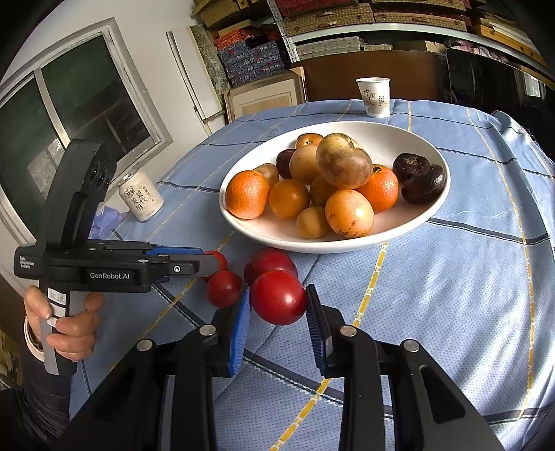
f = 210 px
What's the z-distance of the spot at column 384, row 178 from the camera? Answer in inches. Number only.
6.2
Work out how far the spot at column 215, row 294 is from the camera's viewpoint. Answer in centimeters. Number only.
15.4
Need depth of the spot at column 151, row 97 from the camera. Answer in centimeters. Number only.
97.9
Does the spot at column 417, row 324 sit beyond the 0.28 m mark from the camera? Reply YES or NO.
NO.
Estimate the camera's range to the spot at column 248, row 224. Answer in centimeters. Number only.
19.7
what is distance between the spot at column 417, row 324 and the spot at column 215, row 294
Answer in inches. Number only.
5.9
